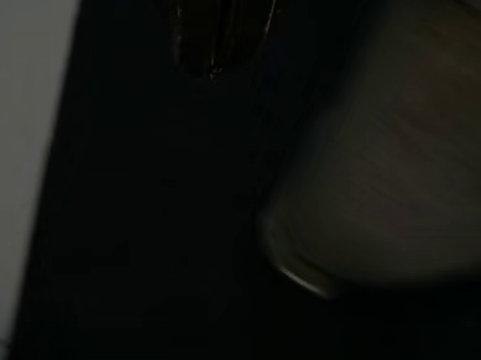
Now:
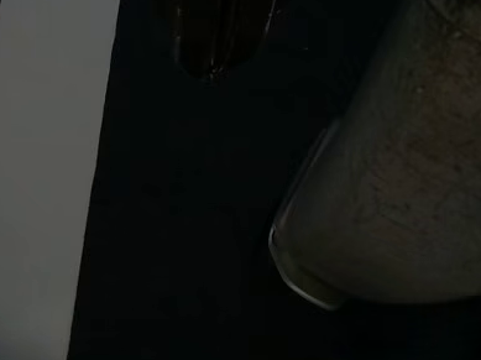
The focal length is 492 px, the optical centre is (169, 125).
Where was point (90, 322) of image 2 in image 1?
[36, 280]
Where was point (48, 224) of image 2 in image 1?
[1, 188]
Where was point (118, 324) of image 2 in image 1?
[61, 282]
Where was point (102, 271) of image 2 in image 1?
[49, 232]
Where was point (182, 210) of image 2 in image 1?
[126, 174]
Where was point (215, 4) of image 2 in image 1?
on the gripper
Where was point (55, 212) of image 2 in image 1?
[8, 176]
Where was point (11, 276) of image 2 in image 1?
out of view
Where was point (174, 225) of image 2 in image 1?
[119, 189]
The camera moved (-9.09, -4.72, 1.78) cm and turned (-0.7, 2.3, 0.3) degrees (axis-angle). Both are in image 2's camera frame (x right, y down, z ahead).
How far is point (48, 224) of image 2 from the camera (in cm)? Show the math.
In image 1: (1, 188)
Lens distortion: small
With the camera's turn undone = (1, 188) rotated by (0.7, -2.3, -0.3) degrees = (-21, 184)
Disparity in x = -21 - 48 = -69 px
Pixels from centre = -21 - 169 = -190 px
Depth = (focal length × move right - pixels from centre × move ahead) / disparity = (492 × (-9.09) - (-190) × 1.78) / (-69) = (-4472.28 - (-338.2)) / (-69) = -4134.08 / (-69) = 59.9 cm
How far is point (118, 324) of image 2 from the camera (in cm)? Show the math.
In image 1: (61, 282)
Lens distortion: small
With the camera's turn undone = (61, 282) rotated by (0.7, -2.3, -0.3) degrees = (41, 277)
Disparity in x = 41 - 118 = -77 px
Pixels from centre = 41 - 169 = -128 px
Depth = (focal length × move right - pixels from centre × move ahead) / disparity = (492 × (-9.09) - (-128) × 1.78) / (-77) = (-4472.28 - (-227.84)) / (-77) = -4244.44 / (-77) = 55.1 cm
